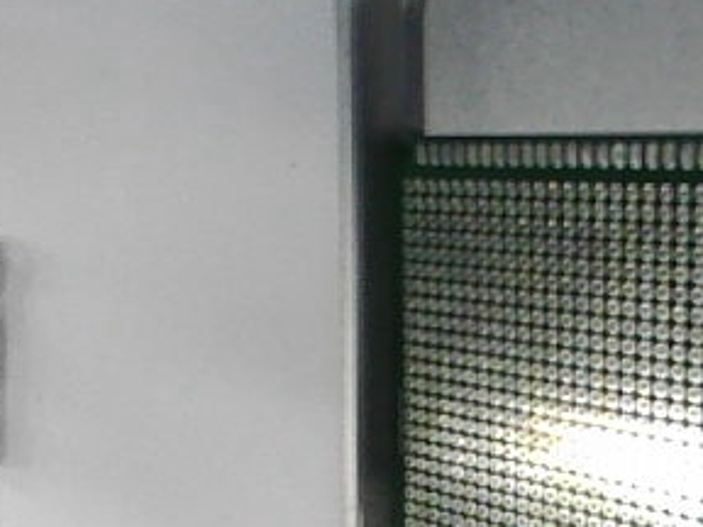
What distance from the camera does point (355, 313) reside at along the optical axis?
18.5cm

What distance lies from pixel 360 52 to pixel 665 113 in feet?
0.164

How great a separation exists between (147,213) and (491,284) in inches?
3.60

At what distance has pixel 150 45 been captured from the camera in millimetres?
236

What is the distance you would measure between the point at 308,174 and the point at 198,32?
38mm

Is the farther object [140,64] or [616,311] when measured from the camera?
[140,64]

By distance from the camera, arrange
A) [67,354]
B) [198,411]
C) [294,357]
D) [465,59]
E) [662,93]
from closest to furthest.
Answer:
1. [662,93]
2. [465,59]
3. [294,357]
4. [198,411]
5. [67,354]

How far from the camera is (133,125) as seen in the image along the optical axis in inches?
9.55

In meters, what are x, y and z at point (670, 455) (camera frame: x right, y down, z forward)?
(0.041, 0.025, 0.153)

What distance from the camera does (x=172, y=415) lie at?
0.241 m

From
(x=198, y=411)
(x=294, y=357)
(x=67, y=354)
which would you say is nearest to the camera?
(x=294, y=357)

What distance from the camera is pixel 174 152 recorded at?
233 millimetres

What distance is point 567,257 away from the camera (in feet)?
0.535

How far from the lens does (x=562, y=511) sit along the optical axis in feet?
0.546

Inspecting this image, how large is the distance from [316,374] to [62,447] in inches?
3.52

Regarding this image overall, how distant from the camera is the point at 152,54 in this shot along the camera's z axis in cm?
23.6

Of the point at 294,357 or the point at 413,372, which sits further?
the point at 294,357

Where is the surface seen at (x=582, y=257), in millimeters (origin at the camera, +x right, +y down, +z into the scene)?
(31, -1, 161)

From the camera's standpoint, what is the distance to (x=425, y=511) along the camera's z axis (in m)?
0.186

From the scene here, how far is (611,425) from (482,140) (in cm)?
4.5

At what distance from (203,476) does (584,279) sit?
4.06 inches

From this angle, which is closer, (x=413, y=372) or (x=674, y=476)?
(x=674, y=476)

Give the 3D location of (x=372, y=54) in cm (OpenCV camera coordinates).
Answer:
(0.3, -3.1, 18.2)
